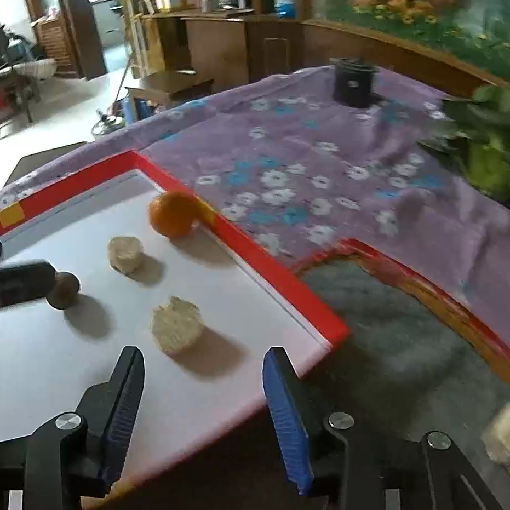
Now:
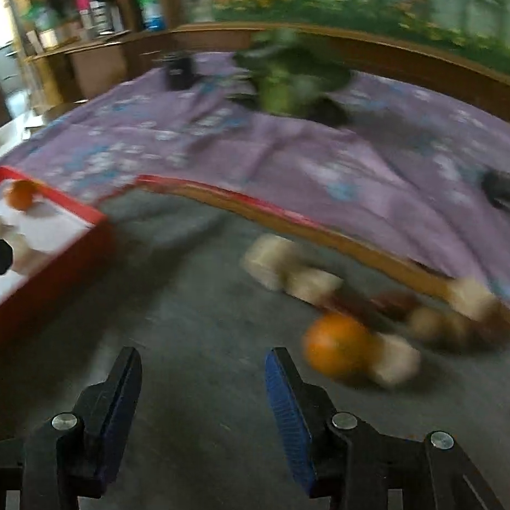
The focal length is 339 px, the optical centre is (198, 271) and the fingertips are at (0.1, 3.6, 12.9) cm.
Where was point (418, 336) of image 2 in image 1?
out of view
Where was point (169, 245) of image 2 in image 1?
[408, 379]
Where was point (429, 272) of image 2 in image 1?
out of view
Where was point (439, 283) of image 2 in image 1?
out of view
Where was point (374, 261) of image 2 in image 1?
out of view
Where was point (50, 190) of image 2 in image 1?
[218, 220]
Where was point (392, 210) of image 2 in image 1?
out of view
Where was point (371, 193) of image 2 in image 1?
out of view
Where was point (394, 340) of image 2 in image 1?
out of view
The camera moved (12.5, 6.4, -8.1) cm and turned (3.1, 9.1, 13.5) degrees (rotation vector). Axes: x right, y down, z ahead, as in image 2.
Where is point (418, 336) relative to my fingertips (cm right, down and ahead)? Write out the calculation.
Match in image 1: out of view, so can't triangulate
Estimated depth ≈ 16.8 cm
Right of the camera ≈ 13.1 cm
Down from the camera ≈ 3.9 cm
From the fingertips = (right, down, depth) - fingertips = (13.1, 3.9, 16.8) - (0.1, 3.6, 12.9) = (13.0, 0.3, 3.9) cm
Would closing now pinch that exact spot? no
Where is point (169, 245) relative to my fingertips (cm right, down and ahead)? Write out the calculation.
Match in image 1: (408, 379)
Lens distortion: too large to triangulate
Estimated depth ≈ 25.7 cm
Right of the camera = (x - centre x) · depth / focal length = (169 - 198) · 25.7 / 339 = -2.2 cm
Down from the camera = (y - centre y) · depth / focal length = (245 - 271) · 25.7 / 339 = -2.0 cm
From the fingertips = (right, down, depth) - fingertips = (-2.2, -2.0, 25.7) - (0.1, 3.6, 12.9) = (-2.3, -5.6, 12.8) cm
Would closing now pinch that exact spot? no
